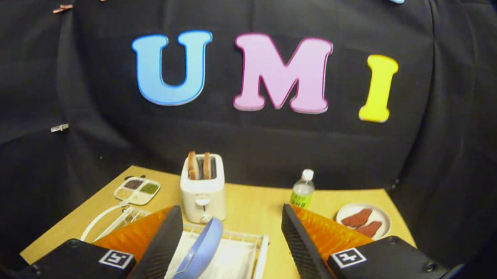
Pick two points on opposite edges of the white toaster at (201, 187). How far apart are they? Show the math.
Actual size ≈ 11.4 cm
Edges: (180, 188), (224, 187)
Size in pixels = √((224 − 180)² + (188 − 187)²) = 44 px
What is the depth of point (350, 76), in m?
0.652
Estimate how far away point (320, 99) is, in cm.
69.3
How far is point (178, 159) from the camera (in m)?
0.830
